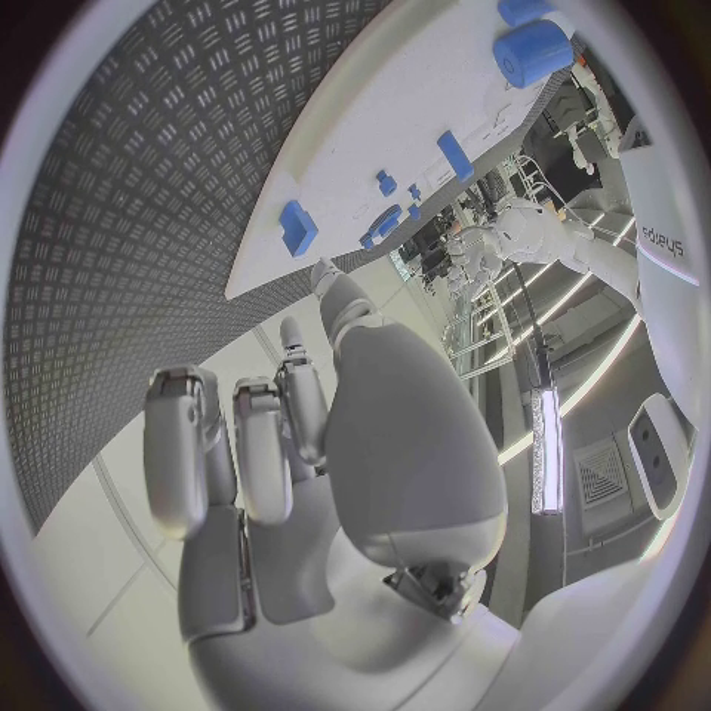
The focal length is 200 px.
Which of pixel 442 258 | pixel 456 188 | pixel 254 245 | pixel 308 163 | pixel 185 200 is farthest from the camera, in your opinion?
pixel 442 258

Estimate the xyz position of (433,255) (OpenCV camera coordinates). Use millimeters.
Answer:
(855, -824, 1861)

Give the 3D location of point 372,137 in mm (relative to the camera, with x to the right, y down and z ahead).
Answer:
(13, -104, 91)

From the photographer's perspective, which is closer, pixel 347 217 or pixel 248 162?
pixel 248 162

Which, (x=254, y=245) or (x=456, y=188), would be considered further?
(x=456, y=188)

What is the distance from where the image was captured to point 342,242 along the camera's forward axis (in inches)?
10.76

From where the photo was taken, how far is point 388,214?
268mm

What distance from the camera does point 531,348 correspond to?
2.41m

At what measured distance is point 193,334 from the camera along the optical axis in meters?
0.17

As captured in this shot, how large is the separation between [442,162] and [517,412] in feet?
10.29

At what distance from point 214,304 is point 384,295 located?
1334mm

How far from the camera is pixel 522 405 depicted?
2.20 meters

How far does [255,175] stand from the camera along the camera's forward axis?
86mm

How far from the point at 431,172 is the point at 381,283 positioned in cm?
121.2

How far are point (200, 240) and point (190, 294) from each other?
0.05 meters

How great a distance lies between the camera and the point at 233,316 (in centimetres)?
21.7

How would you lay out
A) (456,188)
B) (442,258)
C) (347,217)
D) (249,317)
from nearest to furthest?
1. (347,217)
2. (249,317)
3. (456,188)
4. (442,258)

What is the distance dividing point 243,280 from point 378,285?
131.6 centimetres

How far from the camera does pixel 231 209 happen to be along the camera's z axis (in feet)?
0.31

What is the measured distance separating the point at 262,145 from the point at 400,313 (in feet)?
4.74

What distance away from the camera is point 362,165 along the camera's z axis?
11.8 cm

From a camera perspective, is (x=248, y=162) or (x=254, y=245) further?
(x=254, y=245)

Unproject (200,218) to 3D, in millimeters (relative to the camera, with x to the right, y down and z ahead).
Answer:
(-80, -59, 81)
